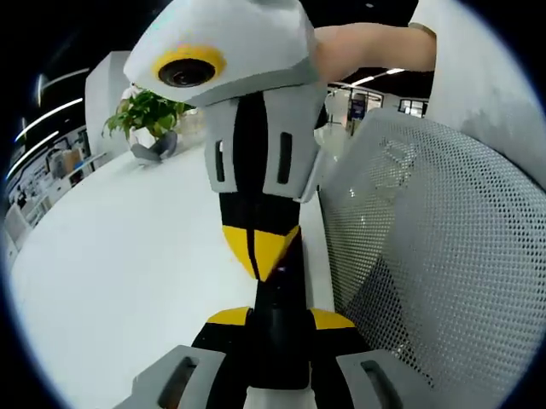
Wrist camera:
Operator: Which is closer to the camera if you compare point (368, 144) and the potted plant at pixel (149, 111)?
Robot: Point (368, 144)
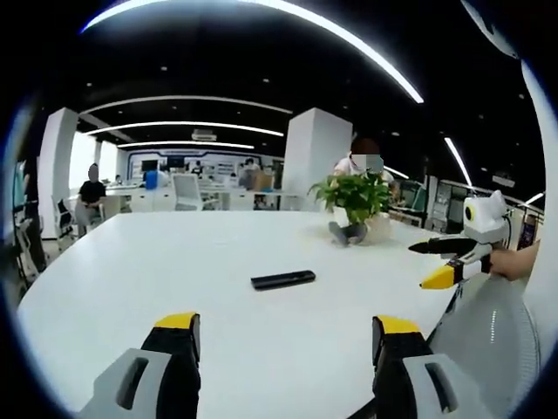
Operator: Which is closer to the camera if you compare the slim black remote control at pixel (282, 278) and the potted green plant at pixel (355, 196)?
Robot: The slim black remote control
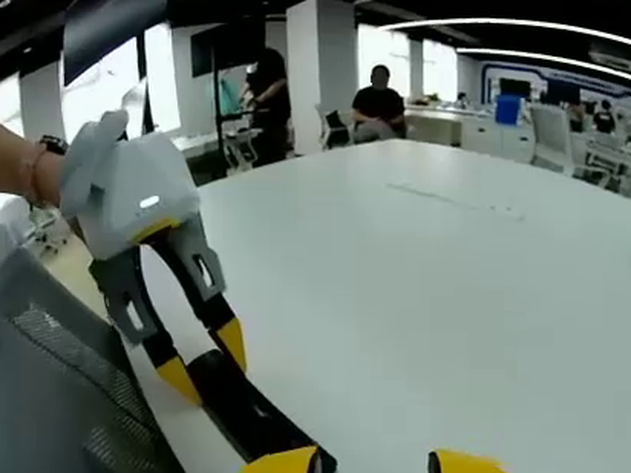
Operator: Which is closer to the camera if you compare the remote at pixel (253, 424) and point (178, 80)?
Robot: The remote at pixel (253, 424)
